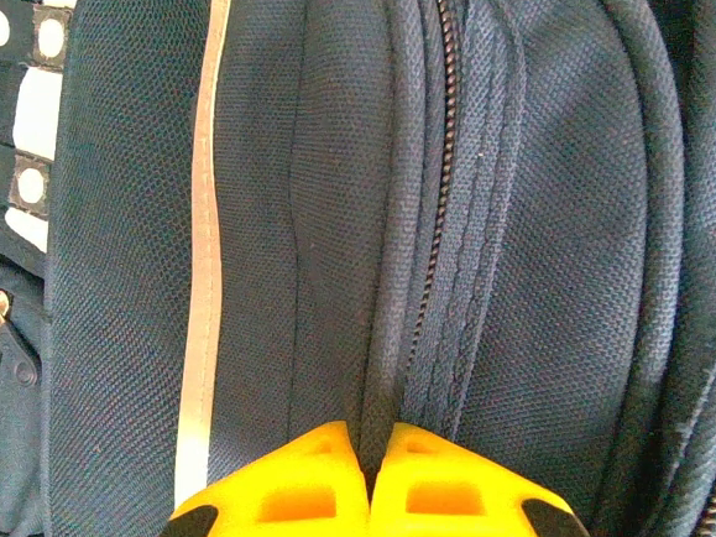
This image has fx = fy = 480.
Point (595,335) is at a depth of 3.2 inches.
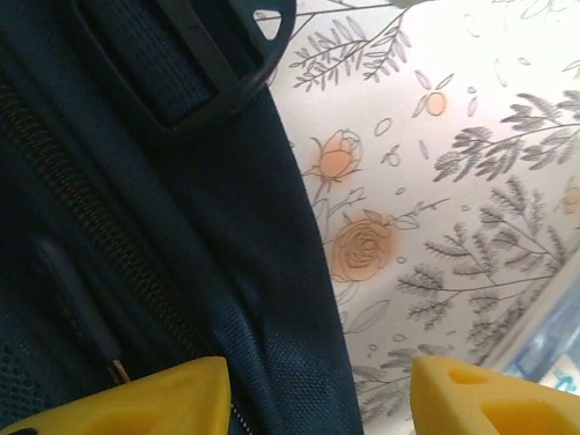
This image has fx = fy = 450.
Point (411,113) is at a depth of 6.8 inches.
